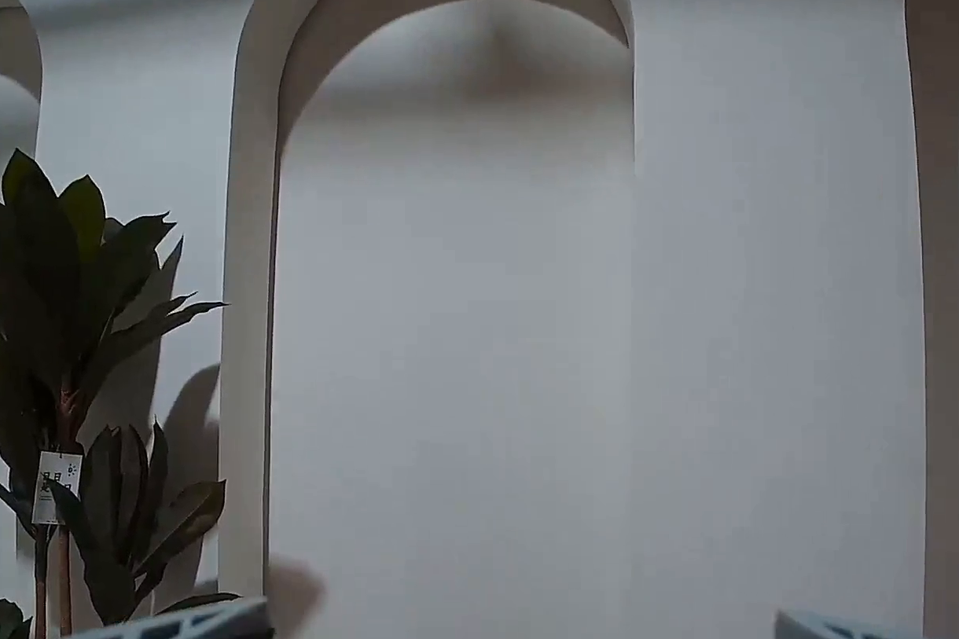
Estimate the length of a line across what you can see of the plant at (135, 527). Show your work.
True span ≈ 22.3 cm
Edges: (81, 477), (171, 560)
Apparent span = √((171 - 81)² + (560 - 477)²) = 122 px
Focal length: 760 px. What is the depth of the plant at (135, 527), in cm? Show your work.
Depth = focal length · true span / apparent span = 760 · 22.3 / 122 = 138.9 cm
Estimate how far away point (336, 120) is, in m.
1.678
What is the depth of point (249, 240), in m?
1.574
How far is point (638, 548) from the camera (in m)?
1.337
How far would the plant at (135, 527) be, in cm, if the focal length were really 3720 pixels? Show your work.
Depth = focal length · true span / apparent span = 3720 · 22.3 / 122 = 680.0 cm
